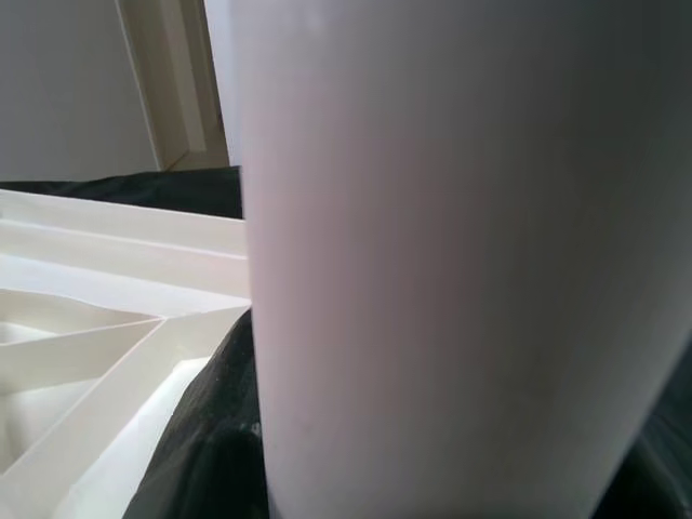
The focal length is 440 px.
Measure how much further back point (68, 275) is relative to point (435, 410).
~22.1 centimetres
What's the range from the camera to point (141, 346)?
~20.6 centimetres
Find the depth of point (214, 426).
~5.9 centimetres
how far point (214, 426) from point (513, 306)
~4.2 centimetres
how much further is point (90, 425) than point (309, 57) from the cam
~14.0 centimetres
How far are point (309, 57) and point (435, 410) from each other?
~4.3 centimetres
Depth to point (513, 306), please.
~4.7 centimetres
